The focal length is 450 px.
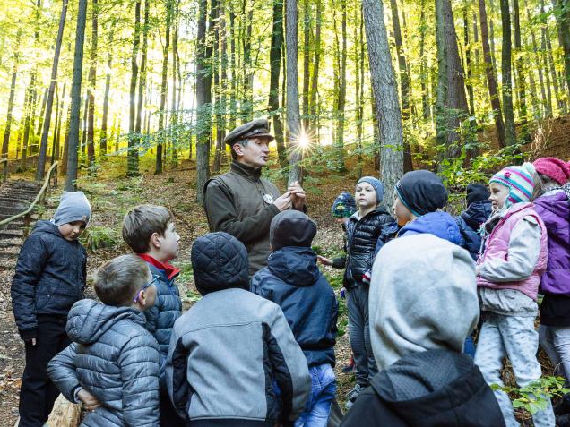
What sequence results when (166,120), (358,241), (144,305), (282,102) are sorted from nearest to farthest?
(144,305) < (358,241) < (166,120) < (282,102)

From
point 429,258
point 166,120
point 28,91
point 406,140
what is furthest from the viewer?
point 28,91

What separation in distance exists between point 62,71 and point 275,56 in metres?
11.5

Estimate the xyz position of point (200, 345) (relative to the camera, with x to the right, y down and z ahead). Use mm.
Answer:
(-399, 621, 2115)

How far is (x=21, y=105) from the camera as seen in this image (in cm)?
2985

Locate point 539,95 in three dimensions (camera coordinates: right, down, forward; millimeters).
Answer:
(18724, -8686, 32755)

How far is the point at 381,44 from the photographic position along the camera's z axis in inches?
253

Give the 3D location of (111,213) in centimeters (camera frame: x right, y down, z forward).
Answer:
(-609, 0, 1578)

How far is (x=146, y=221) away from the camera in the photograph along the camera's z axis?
9.28ft

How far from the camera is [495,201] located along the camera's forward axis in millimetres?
3493

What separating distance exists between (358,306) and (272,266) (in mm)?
1474

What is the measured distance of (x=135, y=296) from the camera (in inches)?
99.3

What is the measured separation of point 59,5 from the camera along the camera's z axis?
81.2 feet

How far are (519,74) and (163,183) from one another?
15731 millimetres

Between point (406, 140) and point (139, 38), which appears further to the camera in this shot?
point (139, 38)

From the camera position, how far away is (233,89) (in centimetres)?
1602

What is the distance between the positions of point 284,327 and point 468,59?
914 inches

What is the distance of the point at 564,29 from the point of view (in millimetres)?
11551

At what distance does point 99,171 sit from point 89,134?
2746mm

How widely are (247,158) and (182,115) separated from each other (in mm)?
10053

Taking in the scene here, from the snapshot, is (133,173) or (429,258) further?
(133,173)

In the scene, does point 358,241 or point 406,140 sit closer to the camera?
point 358,241

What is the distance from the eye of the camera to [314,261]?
3110 mm
